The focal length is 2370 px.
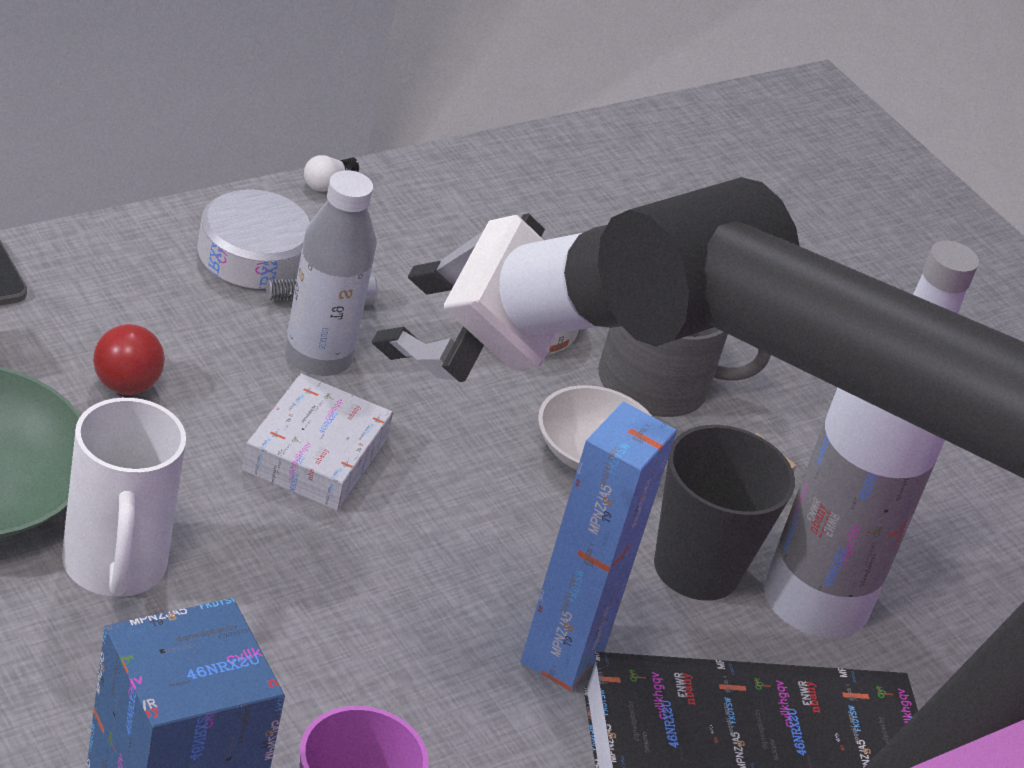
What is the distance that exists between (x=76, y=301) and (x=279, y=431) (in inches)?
8.19

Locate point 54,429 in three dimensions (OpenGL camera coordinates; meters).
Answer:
(-0.305, -0.030, -1.578)

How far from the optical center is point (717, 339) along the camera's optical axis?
1710 millimetres

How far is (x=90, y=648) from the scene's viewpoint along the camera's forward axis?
1.465m

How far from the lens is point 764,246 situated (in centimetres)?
108.3

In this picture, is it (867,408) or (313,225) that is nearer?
(867,408)

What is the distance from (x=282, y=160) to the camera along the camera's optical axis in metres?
3.061

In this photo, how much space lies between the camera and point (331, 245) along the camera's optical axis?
1.631 meters

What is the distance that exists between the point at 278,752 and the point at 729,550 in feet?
1.095

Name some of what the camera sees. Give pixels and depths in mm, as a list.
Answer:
- mug (122,501): 1433 mm
- box (597,543): 1440 mm

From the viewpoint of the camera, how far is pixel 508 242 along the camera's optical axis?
1.229m

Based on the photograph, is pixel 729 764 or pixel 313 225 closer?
pixel 729 764

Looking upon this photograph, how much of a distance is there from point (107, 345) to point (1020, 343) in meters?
0.809

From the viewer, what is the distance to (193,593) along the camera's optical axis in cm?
151.7

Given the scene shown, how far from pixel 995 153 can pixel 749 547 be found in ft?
7.546

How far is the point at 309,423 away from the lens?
1.621 metres

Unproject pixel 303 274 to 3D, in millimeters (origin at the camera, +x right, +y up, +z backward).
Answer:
(-146, 77, -1658)

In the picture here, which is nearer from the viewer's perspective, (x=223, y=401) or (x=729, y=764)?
(x=729, y=764)
